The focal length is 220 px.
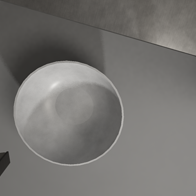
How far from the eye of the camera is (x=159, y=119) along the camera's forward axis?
16.67 inches

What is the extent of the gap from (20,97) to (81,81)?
11.1 cm

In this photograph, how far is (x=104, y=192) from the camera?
467 millimetres

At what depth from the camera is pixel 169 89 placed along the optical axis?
408mm

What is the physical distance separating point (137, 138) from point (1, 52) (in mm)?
308

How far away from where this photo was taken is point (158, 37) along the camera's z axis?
1230mm

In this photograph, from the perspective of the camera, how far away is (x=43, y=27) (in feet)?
1.290

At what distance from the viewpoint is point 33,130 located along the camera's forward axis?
0.399 meters

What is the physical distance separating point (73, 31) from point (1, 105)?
0.201 meters

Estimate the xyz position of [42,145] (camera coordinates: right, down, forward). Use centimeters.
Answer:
(-10.1, 8.7, 39.8)

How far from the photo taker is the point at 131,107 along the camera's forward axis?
1.379ft

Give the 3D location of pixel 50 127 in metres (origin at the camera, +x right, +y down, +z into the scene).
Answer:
(-0.091, 0.057, 0.422)

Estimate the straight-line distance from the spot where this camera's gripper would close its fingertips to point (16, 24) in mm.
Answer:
354

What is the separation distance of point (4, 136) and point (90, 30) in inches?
10.79

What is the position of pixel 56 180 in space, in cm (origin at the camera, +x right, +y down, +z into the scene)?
(-8.8, 17.6, 46.6)

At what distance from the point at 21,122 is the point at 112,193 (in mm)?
248

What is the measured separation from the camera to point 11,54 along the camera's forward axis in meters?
0.407

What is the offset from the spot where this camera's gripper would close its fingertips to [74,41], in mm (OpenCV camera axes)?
(-48, -133, 278)

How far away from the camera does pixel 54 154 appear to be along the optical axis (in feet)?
1.302

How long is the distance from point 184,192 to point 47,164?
0.300 meters
